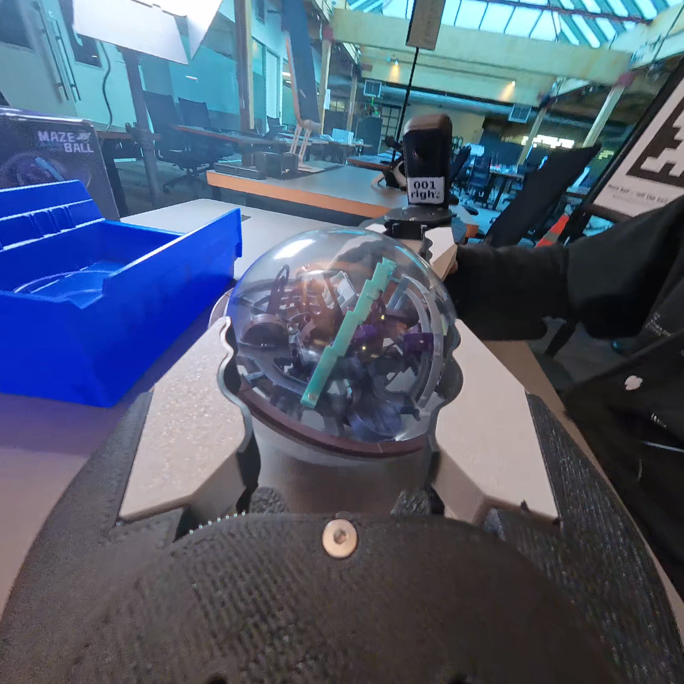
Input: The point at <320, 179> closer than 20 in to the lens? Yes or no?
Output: no
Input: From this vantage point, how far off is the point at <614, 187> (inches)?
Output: 26
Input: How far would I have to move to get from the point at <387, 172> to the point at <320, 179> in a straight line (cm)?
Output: 26
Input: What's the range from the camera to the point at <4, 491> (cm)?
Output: 17
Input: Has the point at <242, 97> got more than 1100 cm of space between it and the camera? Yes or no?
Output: no
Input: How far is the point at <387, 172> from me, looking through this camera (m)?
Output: 1.08
